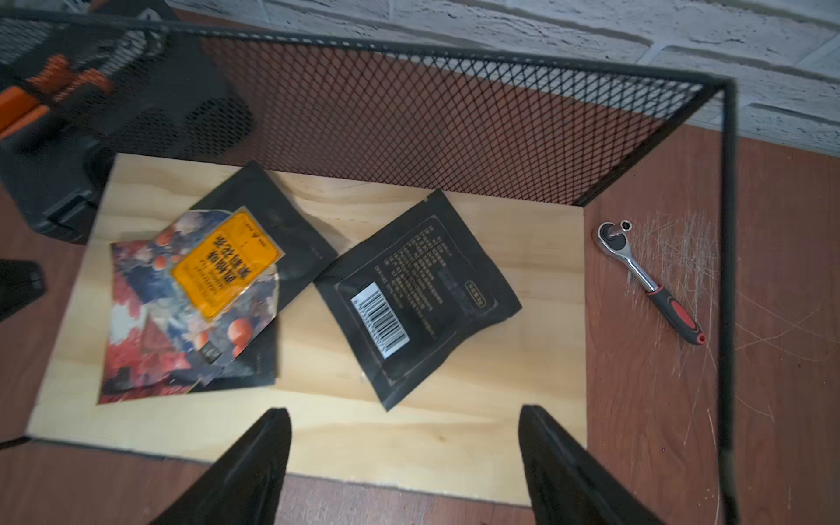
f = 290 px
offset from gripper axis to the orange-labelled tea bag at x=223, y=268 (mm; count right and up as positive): [-100, +13]
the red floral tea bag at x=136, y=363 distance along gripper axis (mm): 51
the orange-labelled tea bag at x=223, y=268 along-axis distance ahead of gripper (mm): 75
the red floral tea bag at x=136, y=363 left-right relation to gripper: left
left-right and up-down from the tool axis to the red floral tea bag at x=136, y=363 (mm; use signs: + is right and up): [-143, -26]
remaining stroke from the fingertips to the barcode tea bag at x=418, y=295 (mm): 74
